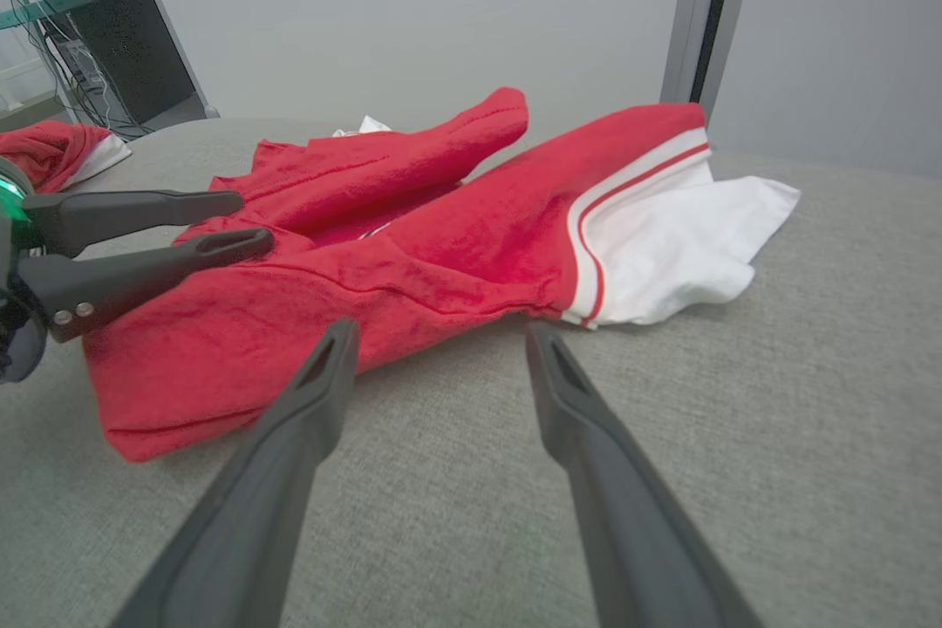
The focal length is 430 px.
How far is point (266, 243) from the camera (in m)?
0.176
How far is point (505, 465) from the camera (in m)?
0.138
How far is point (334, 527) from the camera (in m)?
0.133
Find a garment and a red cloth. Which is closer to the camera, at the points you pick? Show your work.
Garment: at (594, 236), depth ≈ 19.9 cm
Red cloth: at (48, 146), depth ≈ 35.6 cm
Comparison: 19.9 < 35.6
Answer: garment
